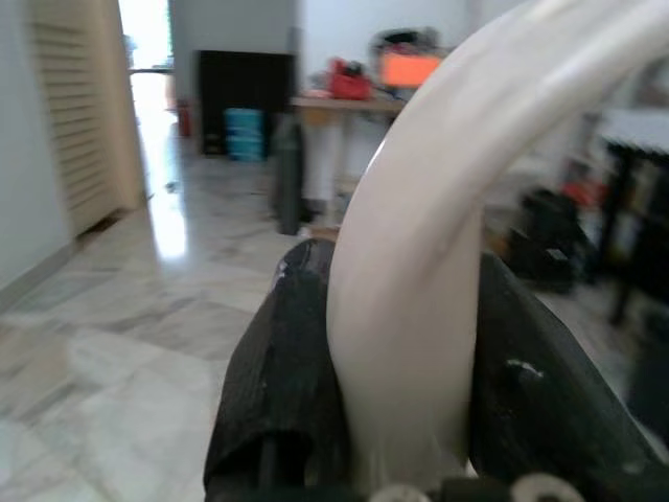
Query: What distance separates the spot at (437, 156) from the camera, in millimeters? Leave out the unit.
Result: 76
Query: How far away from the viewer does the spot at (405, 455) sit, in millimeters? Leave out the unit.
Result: 62
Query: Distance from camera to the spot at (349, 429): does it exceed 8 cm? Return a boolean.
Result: false
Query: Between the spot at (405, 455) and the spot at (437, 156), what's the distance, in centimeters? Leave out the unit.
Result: 5.0
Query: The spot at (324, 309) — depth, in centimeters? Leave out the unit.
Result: 6.6
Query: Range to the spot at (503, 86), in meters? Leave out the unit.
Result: 0.071
